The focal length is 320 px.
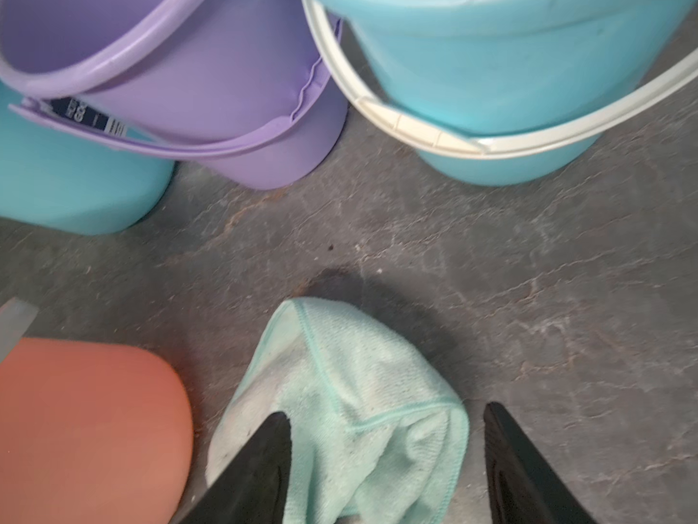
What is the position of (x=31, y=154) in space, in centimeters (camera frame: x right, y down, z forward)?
(-25.8, -8.3, 29.4)

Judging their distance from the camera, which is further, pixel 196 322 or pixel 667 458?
pixel 196 322

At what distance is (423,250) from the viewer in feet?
0.89

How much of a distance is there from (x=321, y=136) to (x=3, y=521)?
11.72 inches

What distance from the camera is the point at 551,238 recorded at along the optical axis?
23.4 cm

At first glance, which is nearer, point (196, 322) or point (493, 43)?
point (493, 43)

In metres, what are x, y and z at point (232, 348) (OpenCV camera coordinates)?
(-0.108, 0.076, 0.321)

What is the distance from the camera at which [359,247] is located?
295mm

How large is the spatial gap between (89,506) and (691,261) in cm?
41.6

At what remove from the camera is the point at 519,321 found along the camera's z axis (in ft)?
0.76

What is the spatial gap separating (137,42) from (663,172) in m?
0.34

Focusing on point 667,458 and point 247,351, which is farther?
point 247,351

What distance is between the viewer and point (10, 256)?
50.0 centimetres

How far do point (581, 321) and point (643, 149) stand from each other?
0.438 ft

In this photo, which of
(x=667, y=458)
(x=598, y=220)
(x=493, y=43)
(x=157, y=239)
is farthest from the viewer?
(x=157, y=239)

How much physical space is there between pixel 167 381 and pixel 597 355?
0.35 meters

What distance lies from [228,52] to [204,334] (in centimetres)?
24.0

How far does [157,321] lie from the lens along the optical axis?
366 millimetres

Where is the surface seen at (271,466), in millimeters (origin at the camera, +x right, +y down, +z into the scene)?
(-18, 45, 81)

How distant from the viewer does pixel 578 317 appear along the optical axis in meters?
0.22

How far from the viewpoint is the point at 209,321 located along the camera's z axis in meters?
0.34

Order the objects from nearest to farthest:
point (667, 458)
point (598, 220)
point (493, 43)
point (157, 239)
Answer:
point (493, 43) < point (667, 458) < point (598, 220) < point (157, 239)

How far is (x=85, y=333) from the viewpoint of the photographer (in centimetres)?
40.4
